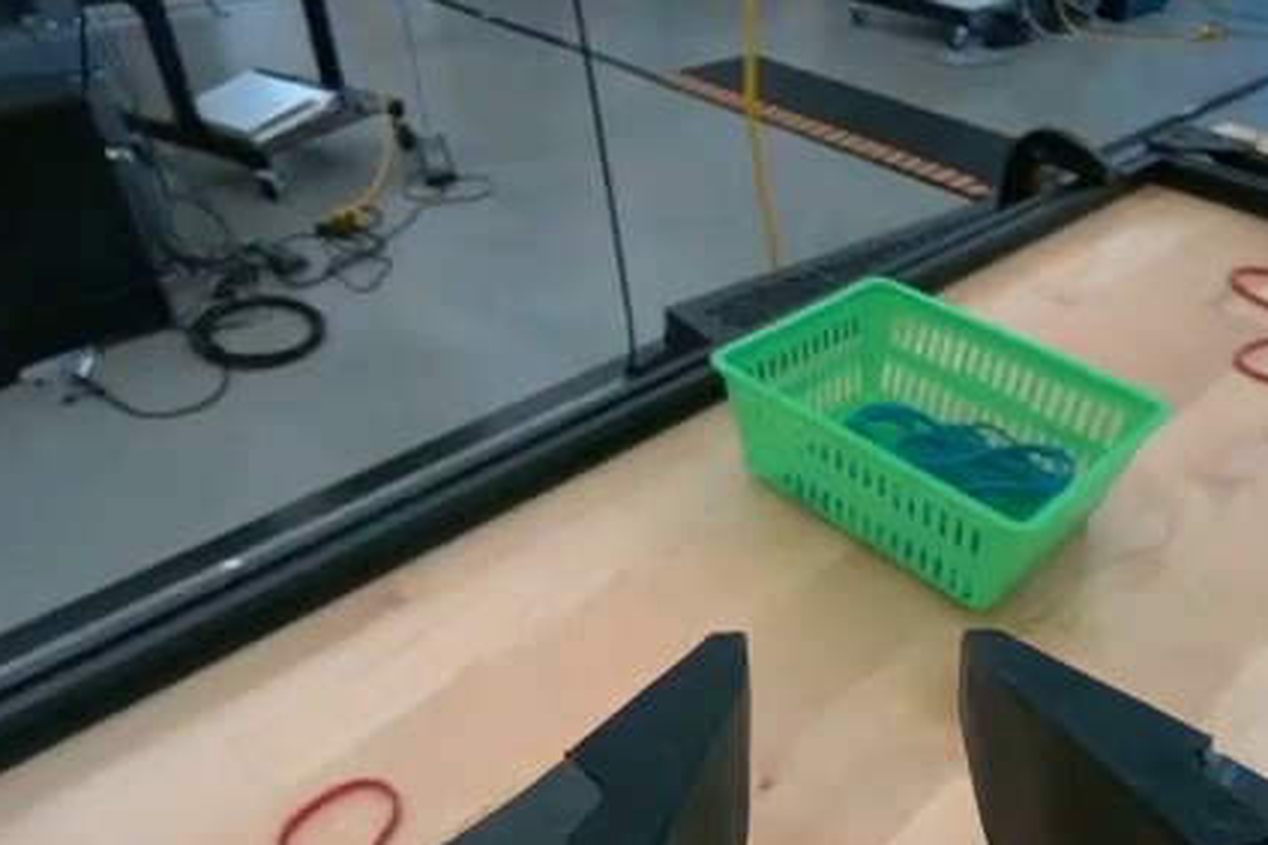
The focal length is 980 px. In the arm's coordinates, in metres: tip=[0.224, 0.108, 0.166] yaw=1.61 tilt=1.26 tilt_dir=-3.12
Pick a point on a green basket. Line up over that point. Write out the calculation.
Green basket: pixel (876, 346)
Where the gripper would land: below the image
Offset right in the image ≈ 0.051 m
Offset up in the image ≈ 0.339 m
Image right, in the arm's axes = (cos(yaw), sin(yaw)) = (cos(1.61), sin(1.61)) = (-0.039, 0.999)
Image up, in the arm's axes = (-sin(yaw), cos(yaw)) = (-0.999, -0.039)
Move = offset right * image right + offset up * image up = 0.051 * (-0.039, 0.999) + 0.339 * (-0.999, -0.039) = (-0.341, 0.038) m
New position = tip + move = (0.224, 0.108) + (-0.341, 0.038) = (-0.117, 0.146) m
Length of the move = sqrt((-0.341)^2 + 0.038^2) = 0.343 m
Lined up already (within 0.02 m)? 0.343 >= 0.02, so no
